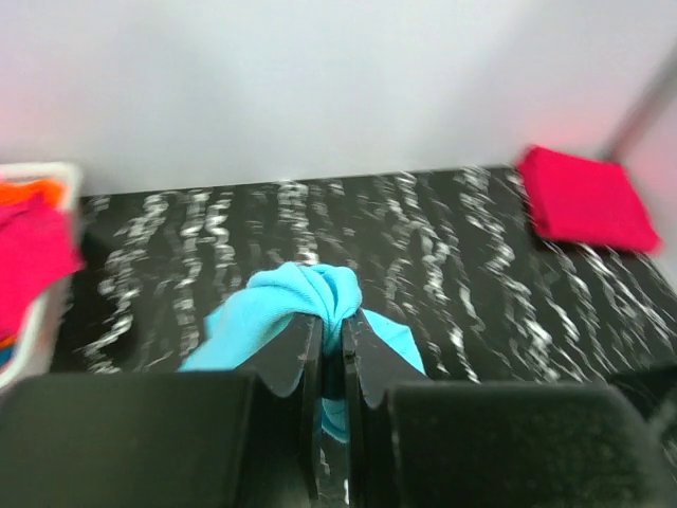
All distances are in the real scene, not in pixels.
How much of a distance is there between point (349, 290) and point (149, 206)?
67.1cm

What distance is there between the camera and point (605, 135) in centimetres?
79.3

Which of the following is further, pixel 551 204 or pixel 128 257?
pixel 551 204

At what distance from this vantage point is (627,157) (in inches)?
31.18

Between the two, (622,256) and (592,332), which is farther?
(622,256)

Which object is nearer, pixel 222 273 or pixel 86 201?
pixel 222 273

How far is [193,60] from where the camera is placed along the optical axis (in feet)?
1.80

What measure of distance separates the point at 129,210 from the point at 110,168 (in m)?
0.07

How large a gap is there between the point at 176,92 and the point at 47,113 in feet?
0.60

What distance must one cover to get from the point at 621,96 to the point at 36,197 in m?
0.96

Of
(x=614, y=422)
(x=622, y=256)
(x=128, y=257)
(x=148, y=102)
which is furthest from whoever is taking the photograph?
(x=622, y=256)

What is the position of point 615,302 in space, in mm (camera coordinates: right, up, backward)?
(433, -70, -643)

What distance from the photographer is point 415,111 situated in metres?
0.68

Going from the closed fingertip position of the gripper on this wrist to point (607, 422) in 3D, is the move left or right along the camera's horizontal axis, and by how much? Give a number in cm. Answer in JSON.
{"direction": "right", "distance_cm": 2.3}

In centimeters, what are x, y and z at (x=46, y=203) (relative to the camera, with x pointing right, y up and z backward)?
(-41.7, 7.7, -57.8)

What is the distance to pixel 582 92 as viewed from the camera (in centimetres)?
69.7

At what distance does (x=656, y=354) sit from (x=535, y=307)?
17.7 centimetres

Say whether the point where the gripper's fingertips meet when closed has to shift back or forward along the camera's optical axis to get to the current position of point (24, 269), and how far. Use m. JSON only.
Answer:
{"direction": "forward", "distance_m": 0.333}

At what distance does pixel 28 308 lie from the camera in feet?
1.54

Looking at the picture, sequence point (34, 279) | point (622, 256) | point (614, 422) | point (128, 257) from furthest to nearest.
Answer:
point (622, 256) → point (128, 257) → point (34, 279) → point (614, 422)

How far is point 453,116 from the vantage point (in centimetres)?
69.9

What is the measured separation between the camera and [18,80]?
0.53 metres

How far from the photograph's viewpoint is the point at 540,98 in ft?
2.28

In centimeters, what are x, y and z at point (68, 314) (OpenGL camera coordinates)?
(-38.7, -8.1, -58.1)

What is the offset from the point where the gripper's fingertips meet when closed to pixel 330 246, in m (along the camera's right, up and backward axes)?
(-0.014, 0.039, -0.527)

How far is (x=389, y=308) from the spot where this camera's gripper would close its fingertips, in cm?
47.5

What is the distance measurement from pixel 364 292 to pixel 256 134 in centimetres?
30.6
